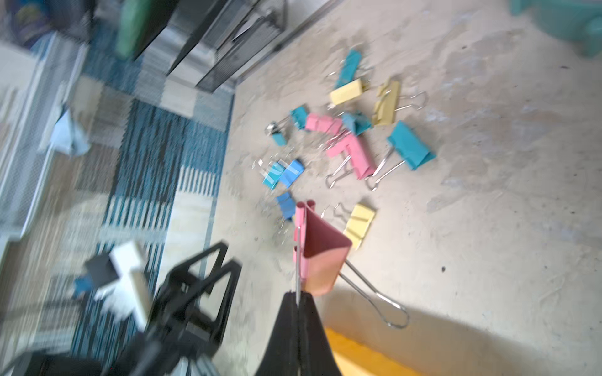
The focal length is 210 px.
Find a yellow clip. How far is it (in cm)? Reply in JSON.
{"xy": [352, 90], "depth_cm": 30.0}
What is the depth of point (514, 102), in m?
0.187
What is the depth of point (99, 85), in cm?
51.9
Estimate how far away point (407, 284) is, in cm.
22.5
